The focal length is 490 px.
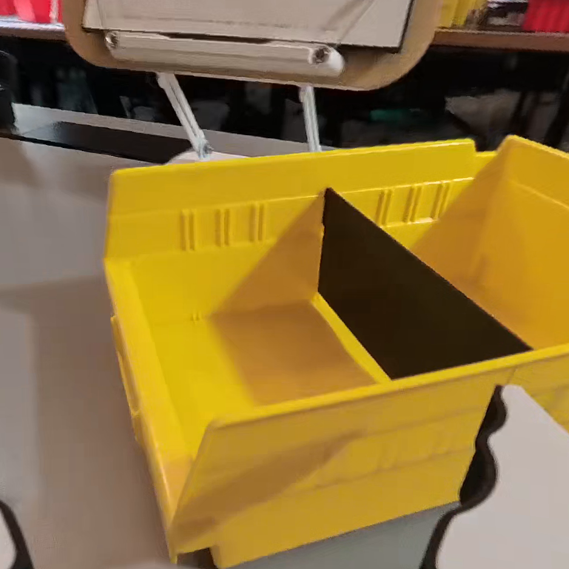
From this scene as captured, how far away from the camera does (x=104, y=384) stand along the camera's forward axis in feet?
0.913

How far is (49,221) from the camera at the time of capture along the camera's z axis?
478mm

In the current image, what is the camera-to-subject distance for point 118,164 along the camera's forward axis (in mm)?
646

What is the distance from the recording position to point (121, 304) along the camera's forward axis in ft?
0.849

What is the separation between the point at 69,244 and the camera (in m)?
0.438

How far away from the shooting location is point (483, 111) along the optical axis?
14.481 feet

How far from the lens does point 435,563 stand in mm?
69
